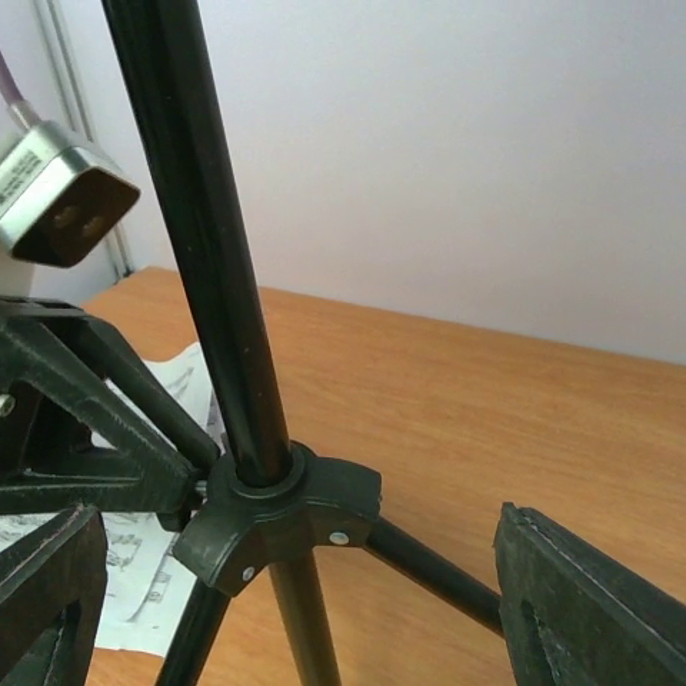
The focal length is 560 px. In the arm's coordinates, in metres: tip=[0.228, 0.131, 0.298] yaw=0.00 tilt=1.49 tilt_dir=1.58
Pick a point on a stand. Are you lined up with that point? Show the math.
Stand: at (282, 500)
Where the gripper would land if lowered vertically: below the image
Gap right in the image ≈ -0.011 m
Gap up in the image ≈ 0.056 m
Image right, in the arm's axes = (cos(yaw), sin(yaw)) = (cos(0.00), sin(0.00)) = (1.000, 0.000)
Image up, in the arm's axes = (-sin(yaw), cos(yaw)) = (0.000, 1.000)
Move = gap right × image right + gap up × image up = -0.011 × (1.000, 0.000) + 0.056 × (0.000, 1.000) = (-0.011, 0.056) m
Goal = tip + move = (0.228, 0.131) + (-0.011, 0.056) = (0.217, 0.187) m
Distance to move = √((-0.011)² + 0.056²) = 0.057 m
Lined up (within 0.02 m)? 0.057 ≥ 0.02, so no
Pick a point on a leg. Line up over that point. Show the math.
Leg: at (390, 543)
Where the gripper would land if lowered vertically: below the image
Gap right in the image ≈ 0.020 m
Gap up in the image ≈ 0.055 m
Image right, in the arm's axes = (cos(yaw), sin(yaw)) = (cos(0.00), sin(0.00)) = (1.000, 0.000)
Image up, in the arm's axes = (-sin(yaw), cos(yaw)) = (0.000, 1.000)
Move = gap right × image right + gap up × image up = 0.020 × (1.000, 0.000) + 0.055 × (0.000, 1.000) = (0.020, 0.055) m
Goal = tip + move = (0.228, 0.131) + (0.020, 0.055) = (0.248, 0.186) m
Distance to move = √(0.020² + 0.055²) = 0.059 m
Lined up to begin with (within 0.02 m)? 0.059 ≥ 0.02, so no
